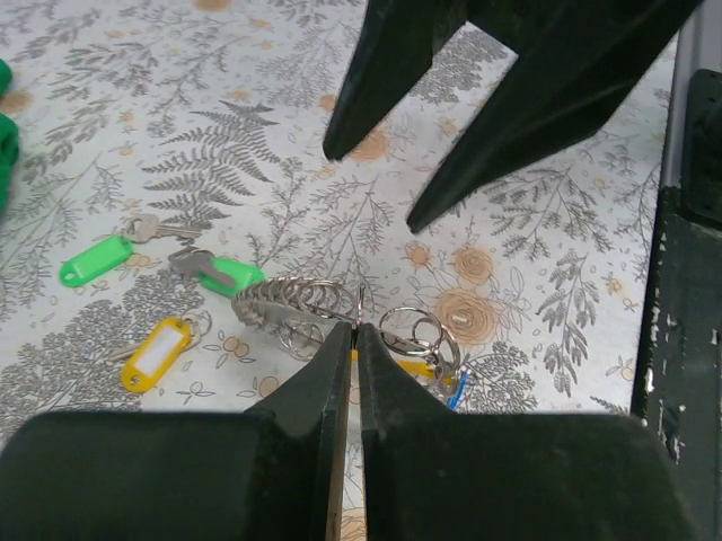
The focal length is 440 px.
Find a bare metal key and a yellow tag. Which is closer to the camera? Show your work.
Bare metal key: pixel (143, 228), depth ≈ 30.4 cm
Yellow tag: pixel (169, 338), depth ≈ 25.8 cm
Compare the depths: 25.8 < 30.4
Closer: yellow tag
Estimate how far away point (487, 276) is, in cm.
29.6
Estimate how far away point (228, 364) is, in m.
0.257
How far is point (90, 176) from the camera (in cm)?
32.8
